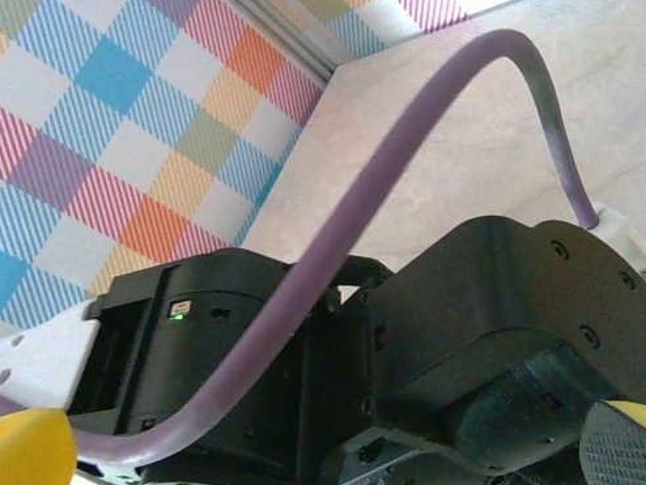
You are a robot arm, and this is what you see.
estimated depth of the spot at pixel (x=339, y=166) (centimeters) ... 73.9
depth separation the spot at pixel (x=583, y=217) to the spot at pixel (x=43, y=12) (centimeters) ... 50.8
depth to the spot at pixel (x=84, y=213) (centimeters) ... 77.2
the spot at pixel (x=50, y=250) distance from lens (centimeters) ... 75.1
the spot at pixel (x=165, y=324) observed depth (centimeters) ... 16.0
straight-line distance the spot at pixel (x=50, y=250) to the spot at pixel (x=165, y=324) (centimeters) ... 68.8
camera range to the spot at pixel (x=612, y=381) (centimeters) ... 11.6
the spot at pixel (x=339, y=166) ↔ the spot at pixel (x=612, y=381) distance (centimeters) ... 64.0
